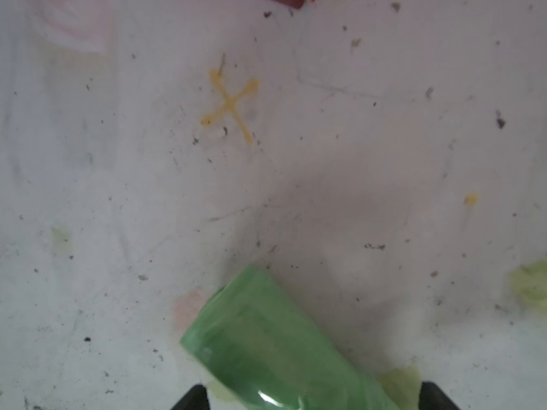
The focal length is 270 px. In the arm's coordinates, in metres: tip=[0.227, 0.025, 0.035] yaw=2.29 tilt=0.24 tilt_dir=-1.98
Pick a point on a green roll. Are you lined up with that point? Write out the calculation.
Green roll: at (293, 373)
Spot straight below the gripper: (314, 395)
Offset right in the picture ~ -0.006 m
Offset up in the picture ~ 0.011 m
Picture right, in the arm's axes = (cos(yaw), sin(yaw)) = (cos(2.29), sin(2.29)) = (-0.659, 0.752)
Picture up, in the arm's axes = (-sin(yaw), cos(yaw)) = (-0.752, -0.659)
Move = offset right * picture right + offset up * picture up = -0.006 * (-0.659, 0.752) + 0.011 * (-0.752, -0.659) = (-0.004, -0.012) m
New position = tip + move = (0.227, 0.025) + (-0.004, -0.012) = (0.223, 0.013) m
Distance to move = sqrt((-0.004)**2 + (-0.012)**2) = 0.013 m
Lined up (within 0.02 m)? 0.013 < 0.02, so yes
